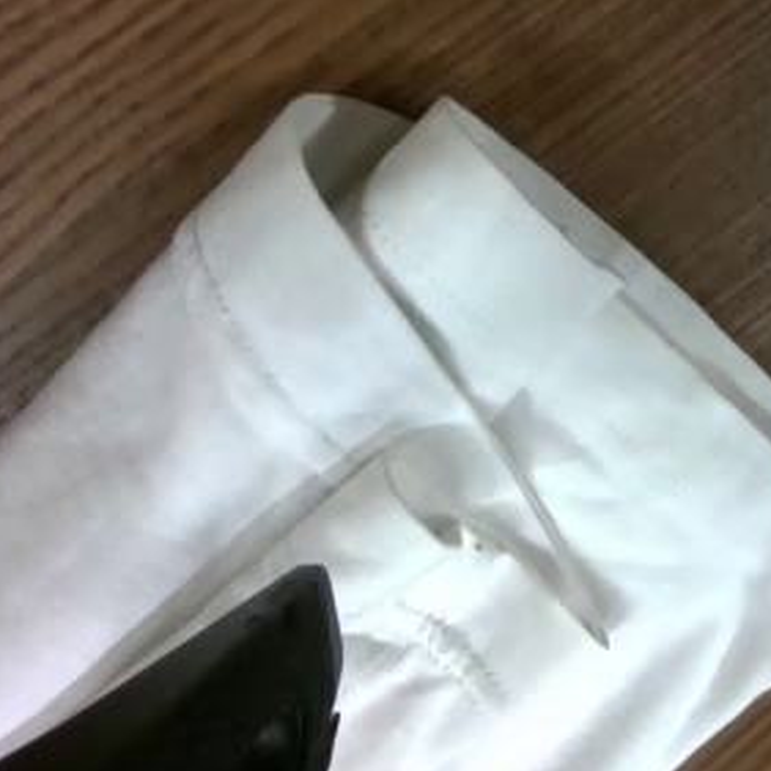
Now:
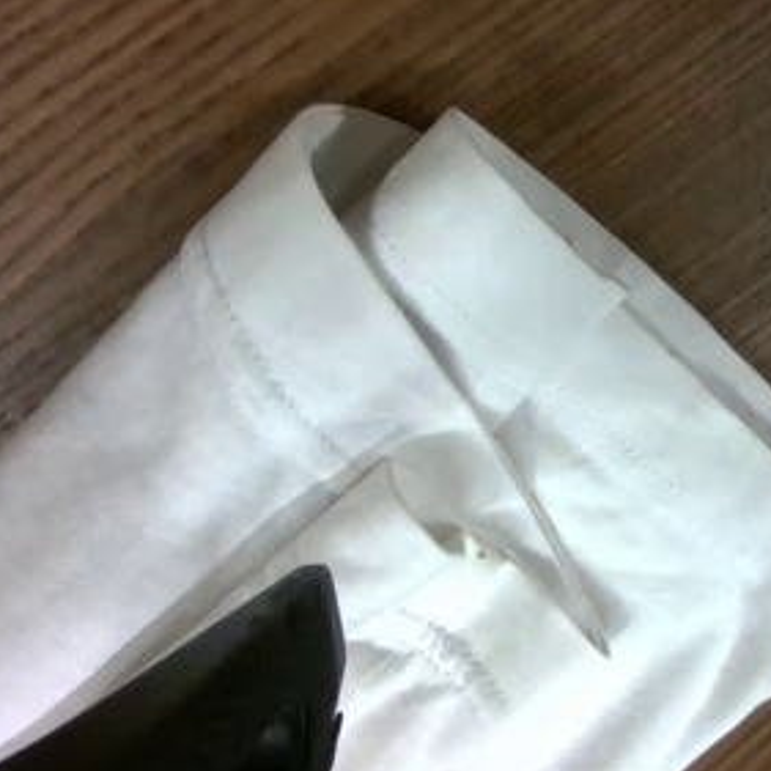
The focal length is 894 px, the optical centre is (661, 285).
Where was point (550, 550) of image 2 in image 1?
[548, 541]
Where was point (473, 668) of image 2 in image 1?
[471, 660]
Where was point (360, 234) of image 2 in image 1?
[352, 225]
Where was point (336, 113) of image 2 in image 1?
[327, 104]
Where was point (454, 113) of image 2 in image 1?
[446, 103]
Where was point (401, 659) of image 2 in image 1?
[400, 652]
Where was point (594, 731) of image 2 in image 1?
[594, 722]
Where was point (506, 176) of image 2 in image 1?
[499, 166]
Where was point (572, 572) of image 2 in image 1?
[570, 563]
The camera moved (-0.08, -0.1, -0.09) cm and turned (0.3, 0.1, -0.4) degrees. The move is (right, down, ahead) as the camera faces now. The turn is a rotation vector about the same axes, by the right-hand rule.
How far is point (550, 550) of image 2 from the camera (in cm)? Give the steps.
Same point in image 1: (548, 541)
Lens distortion: small
Without the rotation = (548, 541) rotated by (-0.3, -0.1, 0.4) degrees = (544, 545)
Shift in x = 544 - 550 = -6 px, too small to triangulate
Depth ≈ 17.1 cm
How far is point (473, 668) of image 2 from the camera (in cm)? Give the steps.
Same point in image 1: (471, 660)
Lens distortion: small
Without the rotation = (471, 660) rotated by (-0.3, -0.1, 0.4) degrees = (466, 664)
Shift in x = 466 - 473 = -7 px, too small to triangulate
Depth ≈ 17.2 cm
